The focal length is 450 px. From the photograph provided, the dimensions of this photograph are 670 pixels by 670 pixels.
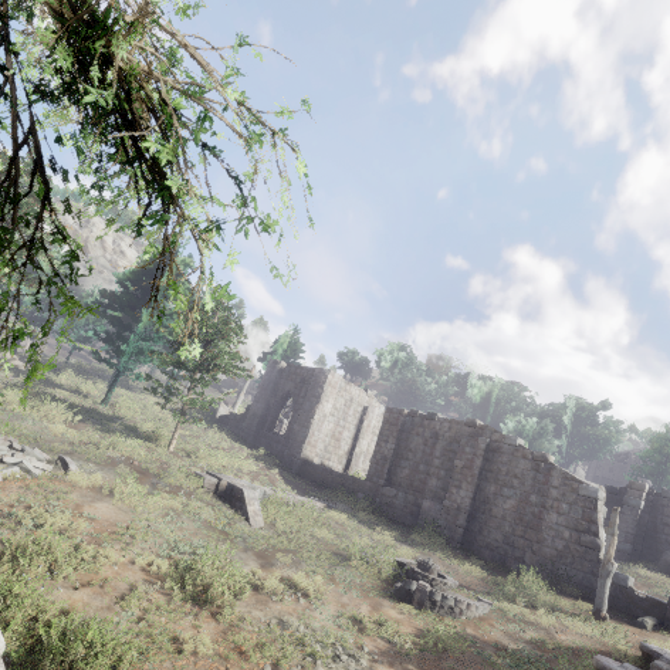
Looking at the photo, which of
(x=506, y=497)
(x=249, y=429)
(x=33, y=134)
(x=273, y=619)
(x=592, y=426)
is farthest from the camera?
(x=592, y=426)

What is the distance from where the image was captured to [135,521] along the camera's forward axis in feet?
37.7

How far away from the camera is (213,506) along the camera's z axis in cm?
1520

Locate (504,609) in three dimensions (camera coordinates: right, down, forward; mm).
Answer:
(5298, 8650, 13373)

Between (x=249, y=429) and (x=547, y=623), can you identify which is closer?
(x=547, y=623)

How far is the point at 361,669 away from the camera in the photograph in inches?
327

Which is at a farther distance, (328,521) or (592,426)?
(592,426)

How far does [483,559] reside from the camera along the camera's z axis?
1899 centimetres

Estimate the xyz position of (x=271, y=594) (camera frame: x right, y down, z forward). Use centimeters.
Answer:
(-155, 640, 1047)

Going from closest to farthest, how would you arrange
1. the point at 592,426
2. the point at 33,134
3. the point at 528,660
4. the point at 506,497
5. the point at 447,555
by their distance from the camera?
the point at 33,134 < the point at 528,660 < the point at 447,555 < the point at 506,497 < the point at 592,426

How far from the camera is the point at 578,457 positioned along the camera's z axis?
184 feet

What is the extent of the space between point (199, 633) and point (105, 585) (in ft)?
6.89

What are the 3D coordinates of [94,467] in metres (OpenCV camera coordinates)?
(-7.68, 4.32, 14.03)

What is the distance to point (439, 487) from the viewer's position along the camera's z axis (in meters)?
21.8

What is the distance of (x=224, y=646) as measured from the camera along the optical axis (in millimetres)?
7815

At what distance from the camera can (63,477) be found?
499 inches

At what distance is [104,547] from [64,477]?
3.45m

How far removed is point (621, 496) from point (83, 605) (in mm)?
27050

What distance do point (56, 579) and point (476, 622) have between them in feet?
35.0

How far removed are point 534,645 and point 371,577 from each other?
4753mm

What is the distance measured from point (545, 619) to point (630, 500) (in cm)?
1411

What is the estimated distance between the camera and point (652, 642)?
1187 cm

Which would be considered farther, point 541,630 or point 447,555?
point 447,555
